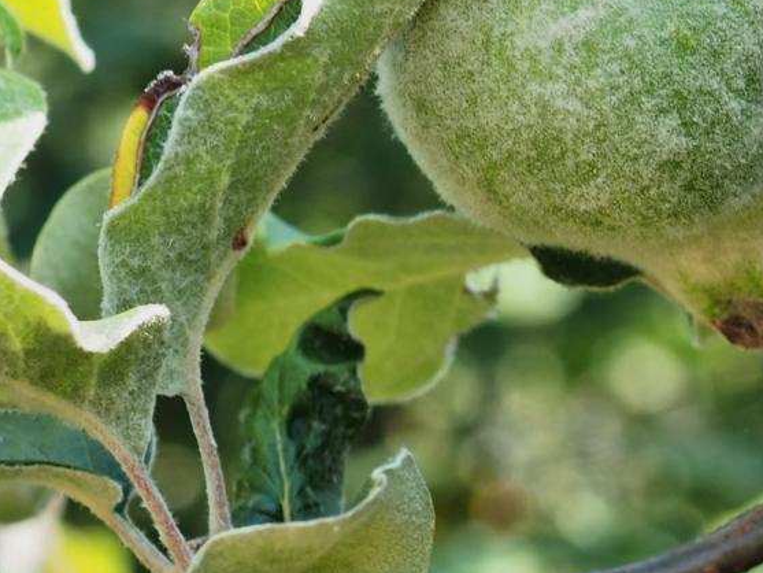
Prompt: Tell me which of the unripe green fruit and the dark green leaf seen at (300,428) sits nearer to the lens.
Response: The unripe green fruit

